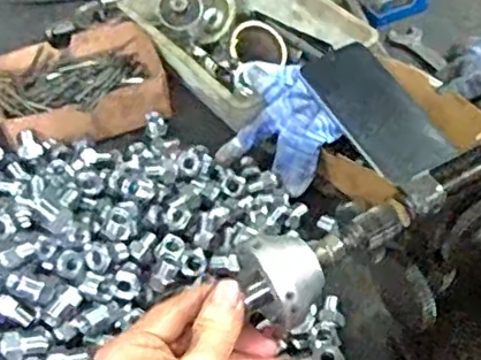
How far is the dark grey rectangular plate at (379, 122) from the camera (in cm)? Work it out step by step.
Edges: (325, 53), (424, 171)
Physical span ≈ 14.1 cm
Apparent span = √((424 − 325)² + (171 − 53)²) = 154 px
Focal length ≈ 670 px
Distance = focal length × physical span ÷ apparent span = 670 × 14.1 ÷ 154 = 61.3 cm
